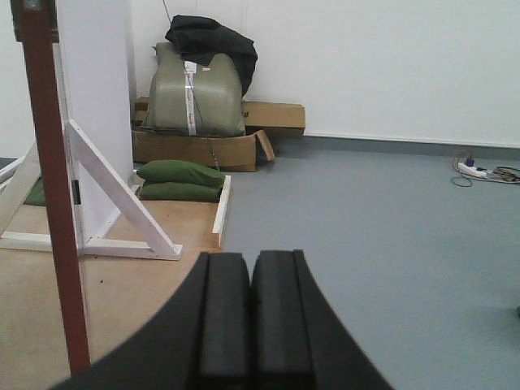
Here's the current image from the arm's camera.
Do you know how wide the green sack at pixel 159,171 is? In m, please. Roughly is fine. Probably around 0.1 m.
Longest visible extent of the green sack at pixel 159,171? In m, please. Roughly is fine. 0.5 m.
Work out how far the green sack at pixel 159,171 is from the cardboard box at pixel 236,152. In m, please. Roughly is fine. I'd say 0.6 m.
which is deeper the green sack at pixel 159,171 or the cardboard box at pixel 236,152 I'd go with the cardboard box.
